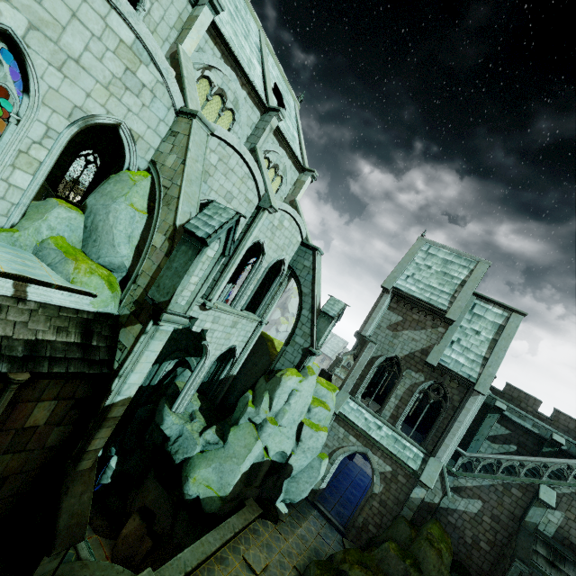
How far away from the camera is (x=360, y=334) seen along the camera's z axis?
2212 centimetres

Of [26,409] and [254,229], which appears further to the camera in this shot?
[254,229]

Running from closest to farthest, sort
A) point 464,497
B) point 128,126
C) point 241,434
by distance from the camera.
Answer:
point 128,126, point 241,434, point 464,497

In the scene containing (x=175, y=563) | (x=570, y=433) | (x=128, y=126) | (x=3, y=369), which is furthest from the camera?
(x=570, y=433)

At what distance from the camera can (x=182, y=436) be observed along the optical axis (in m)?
17.1

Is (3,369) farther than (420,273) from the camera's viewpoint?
No

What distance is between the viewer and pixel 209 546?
12391 mm

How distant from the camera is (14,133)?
7.52 m

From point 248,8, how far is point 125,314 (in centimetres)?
2110

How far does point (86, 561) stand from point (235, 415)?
8694mm

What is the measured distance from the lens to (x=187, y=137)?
970 centimetres

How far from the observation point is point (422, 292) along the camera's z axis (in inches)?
830

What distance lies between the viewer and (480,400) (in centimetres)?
1808

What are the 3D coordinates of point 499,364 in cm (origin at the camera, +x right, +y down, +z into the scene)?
(1358, 489, 1853)

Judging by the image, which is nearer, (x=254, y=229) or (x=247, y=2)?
(x=254, y=229)

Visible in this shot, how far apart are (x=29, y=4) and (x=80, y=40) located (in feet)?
3.47

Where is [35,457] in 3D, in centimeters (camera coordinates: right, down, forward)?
(-681, 457, 777)

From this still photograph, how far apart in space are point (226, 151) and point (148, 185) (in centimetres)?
417

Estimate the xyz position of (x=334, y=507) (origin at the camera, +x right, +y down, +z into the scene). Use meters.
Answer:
(3.36, 15.87, 20.86)

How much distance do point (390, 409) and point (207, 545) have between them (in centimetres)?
1347

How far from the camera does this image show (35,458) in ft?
25.5

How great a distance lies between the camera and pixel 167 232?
8828 mm

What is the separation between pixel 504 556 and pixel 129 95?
91.6ft
